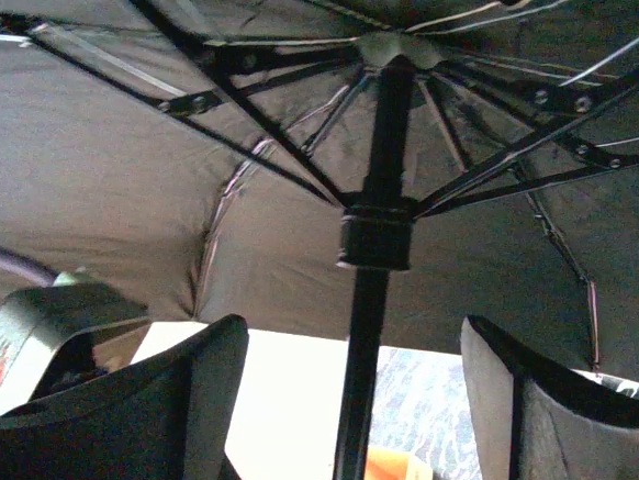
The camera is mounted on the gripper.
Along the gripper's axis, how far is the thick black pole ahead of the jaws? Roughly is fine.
3cm

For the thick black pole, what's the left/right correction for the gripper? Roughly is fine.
right 1cm

